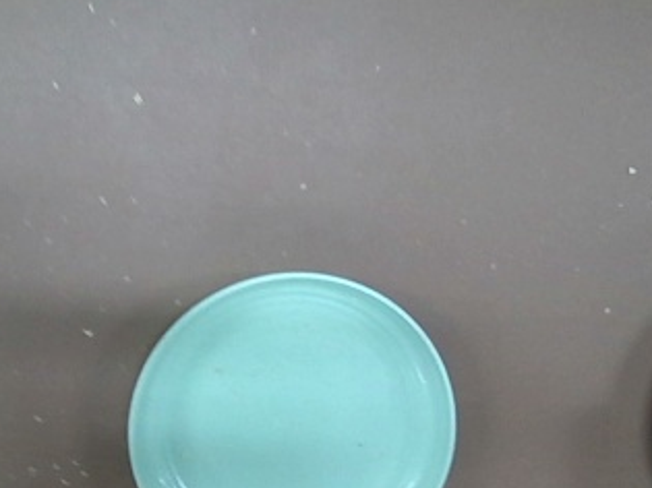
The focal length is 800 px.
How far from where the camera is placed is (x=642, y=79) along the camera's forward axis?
52.2 cm

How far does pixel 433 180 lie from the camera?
0.51 m

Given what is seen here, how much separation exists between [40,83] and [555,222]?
0.32m

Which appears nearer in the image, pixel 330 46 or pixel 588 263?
pixel 330 46

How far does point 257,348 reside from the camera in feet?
1.60

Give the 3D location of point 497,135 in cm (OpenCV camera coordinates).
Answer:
(10.2, -6.4, 50.9)

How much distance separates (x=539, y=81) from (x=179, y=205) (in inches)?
9.00

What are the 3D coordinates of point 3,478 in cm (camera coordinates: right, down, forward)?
(-20.2, 14.7, 47.2)

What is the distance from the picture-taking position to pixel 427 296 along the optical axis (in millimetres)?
510

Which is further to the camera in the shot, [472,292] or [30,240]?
[472,292]

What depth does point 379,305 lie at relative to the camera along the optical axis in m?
0.49

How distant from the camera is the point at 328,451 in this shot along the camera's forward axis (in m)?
0.50

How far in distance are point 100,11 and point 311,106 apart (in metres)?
0.13

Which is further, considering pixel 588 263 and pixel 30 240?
pixel 588 263

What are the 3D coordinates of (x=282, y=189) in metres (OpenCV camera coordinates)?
(-0.027, -0.032, 0.489)

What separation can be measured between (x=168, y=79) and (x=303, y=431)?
0.23 metres

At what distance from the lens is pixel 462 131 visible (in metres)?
0.51

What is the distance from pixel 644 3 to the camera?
51.8 cm

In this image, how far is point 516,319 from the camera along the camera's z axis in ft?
1.71

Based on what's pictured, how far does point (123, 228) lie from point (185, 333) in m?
0.07

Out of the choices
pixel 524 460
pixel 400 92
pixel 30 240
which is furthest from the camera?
pixel 524 460

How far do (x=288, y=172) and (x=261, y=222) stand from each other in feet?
0.11

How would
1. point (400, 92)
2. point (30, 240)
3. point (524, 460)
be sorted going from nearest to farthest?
point (30, 240)
point (400, 92)
point (524, 460)
